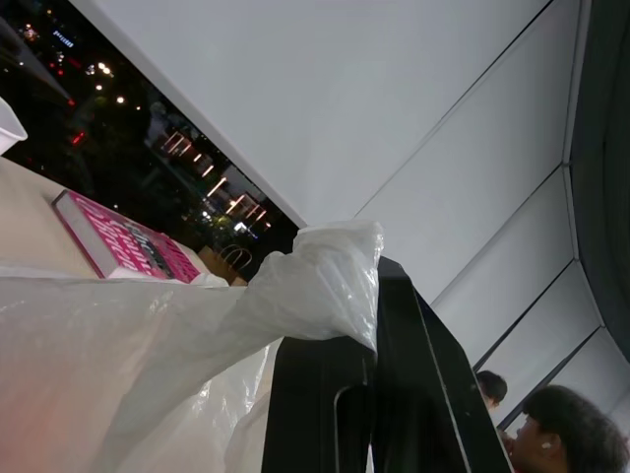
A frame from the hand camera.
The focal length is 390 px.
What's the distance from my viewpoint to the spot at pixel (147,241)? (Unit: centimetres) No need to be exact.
64cm.

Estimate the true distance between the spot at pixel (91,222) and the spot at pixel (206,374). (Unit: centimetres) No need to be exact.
53cm.

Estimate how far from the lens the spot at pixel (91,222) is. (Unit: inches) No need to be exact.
21in.

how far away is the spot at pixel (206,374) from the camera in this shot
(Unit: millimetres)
82mm.

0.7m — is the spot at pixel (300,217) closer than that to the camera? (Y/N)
N.

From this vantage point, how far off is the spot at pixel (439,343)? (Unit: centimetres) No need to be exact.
6cm.

